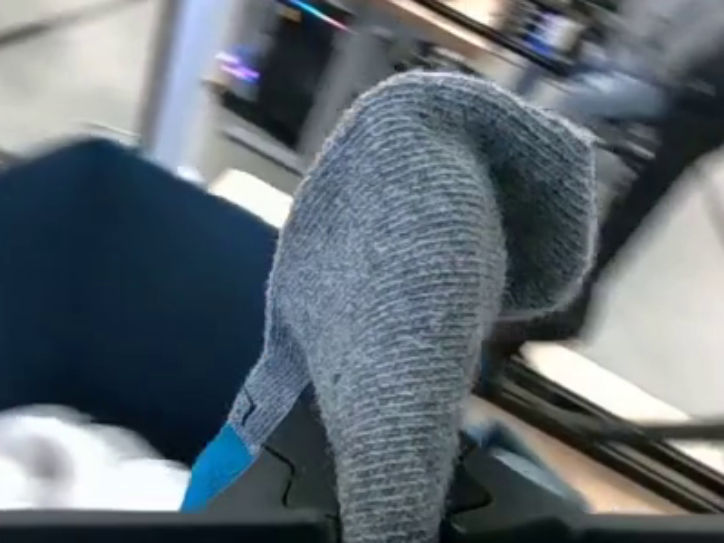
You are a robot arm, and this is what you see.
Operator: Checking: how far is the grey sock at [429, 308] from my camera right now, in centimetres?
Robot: 7.1cm from the camera.
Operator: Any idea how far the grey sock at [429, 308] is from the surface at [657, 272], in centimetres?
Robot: It comes to 302.4cm.
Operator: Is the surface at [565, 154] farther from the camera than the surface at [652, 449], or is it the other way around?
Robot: It would be the surface at [652, 449].
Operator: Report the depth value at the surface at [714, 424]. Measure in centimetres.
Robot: Roughly 66.8cm from the viewpoint.
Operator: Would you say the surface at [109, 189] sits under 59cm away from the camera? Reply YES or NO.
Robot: YES
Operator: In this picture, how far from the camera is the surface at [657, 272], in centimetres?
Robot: It's 279.4cm away.
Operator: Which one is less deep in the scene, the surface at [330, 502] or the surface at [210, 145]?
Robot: Looks like the surface at [330, 502].
